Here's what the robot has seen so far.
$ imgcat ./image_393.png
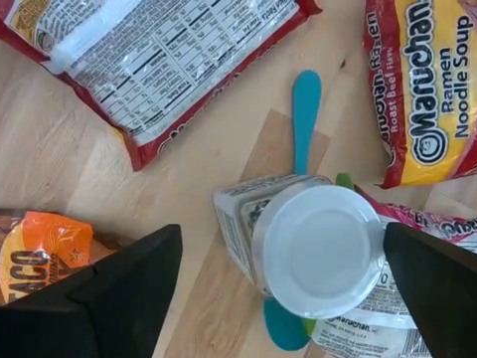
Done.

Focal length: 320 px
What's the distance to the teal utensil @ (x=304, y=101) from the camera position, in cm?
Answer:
21.1 cm.
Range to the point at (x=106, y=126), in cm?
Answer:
19.7 cm.
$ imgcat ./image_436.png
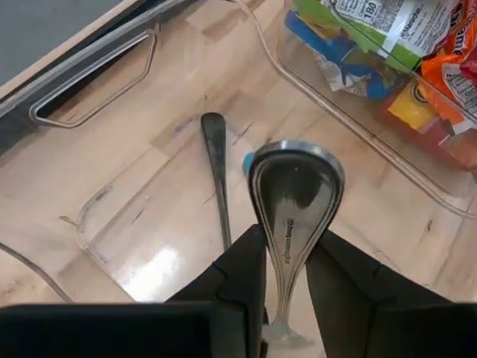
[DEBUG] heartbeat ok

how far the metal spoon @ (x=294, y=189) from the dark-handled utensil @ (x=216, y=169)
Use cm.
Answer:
18.0 cm.
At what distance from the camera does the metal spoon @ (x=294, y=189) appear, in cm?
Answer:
8.1 cm.
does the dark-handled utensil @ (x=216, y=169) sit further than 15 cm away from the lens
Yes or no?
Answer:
Yes.
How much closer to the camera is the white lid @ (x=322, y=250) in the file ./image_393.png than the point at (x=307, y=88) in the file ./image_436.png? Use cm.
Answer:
19.5 cm.
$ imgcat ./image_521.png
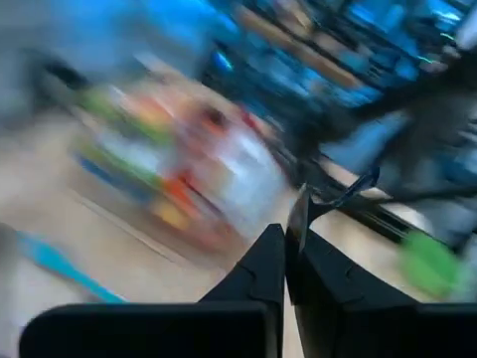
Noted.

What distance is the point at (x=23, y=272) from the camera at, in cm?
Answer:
30.7 cm.
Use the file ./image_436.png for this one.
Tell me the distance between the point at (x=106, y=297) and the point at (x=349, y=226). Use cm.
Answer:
18.7 cm.
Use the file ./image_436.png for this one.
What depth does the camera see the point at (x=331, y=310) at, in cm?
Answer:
7.7 cm.
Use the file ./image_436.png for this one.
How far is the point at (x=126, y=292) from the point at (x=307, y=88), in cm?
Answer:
22.7 cm.
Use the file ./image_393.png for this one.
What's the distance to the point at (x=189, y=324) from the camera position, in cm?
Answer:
20.8 cm.
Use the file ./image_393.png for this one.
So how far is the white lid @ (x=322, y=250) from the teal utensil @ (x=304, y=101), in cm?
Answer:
13.2 cm.
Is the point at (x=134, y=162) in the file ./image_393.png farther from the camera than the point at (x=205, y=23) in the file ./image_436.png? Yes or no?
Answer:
No.
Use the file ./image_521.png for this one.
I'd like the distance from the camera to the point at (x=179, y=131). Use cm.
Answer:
37.3 cm.
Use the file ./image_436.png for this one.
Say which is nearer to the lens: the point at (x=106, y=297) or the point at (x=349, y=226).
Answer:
The point at (x=106, y=297).
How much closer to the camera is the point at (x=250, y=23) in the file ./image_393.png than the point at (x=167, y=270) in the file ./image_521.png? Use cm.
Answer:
19.9 cm.
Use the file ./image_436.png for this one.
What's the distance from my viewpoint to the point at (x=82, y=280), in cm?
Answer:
22.2 cm.
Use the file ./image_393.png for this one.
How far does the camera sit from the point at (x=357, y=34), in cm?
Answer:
21.7 cm.
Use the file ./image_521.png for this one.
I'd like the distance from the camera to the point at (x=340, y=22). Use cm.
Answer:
208.4 cm.
